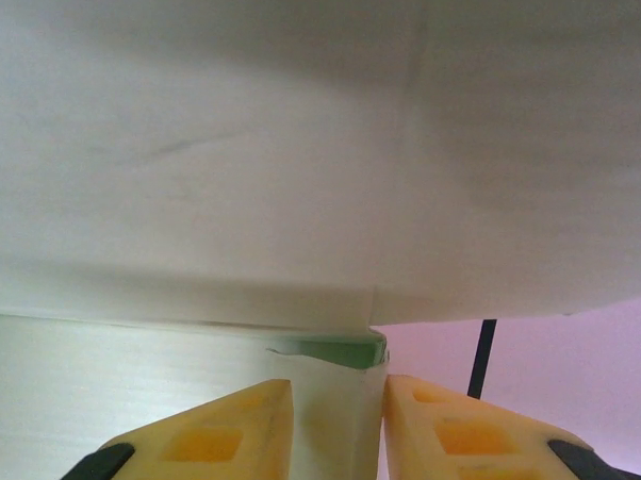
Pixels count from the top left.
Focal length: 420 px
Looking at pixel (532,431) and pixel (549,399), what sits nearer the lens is pixel (532,431).
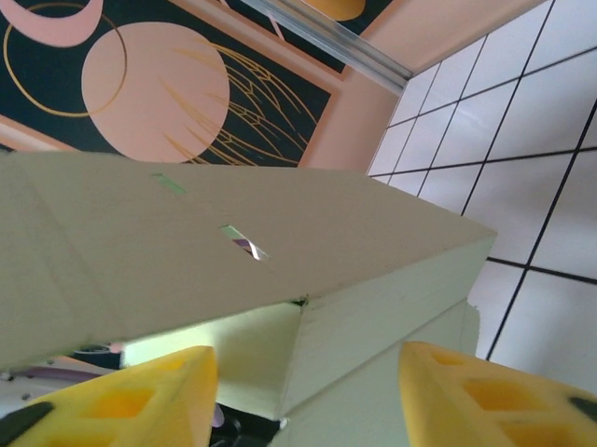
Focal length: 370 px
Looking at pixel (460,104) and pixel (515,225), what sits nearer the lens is pixel (515,225).
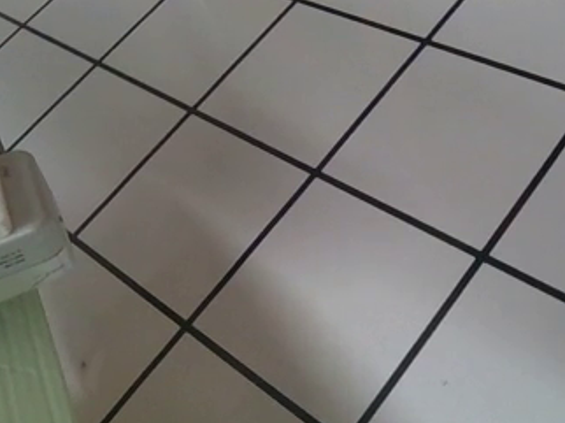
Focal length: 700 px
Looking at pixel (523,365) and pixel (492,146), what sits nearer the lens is pixel (523,365).
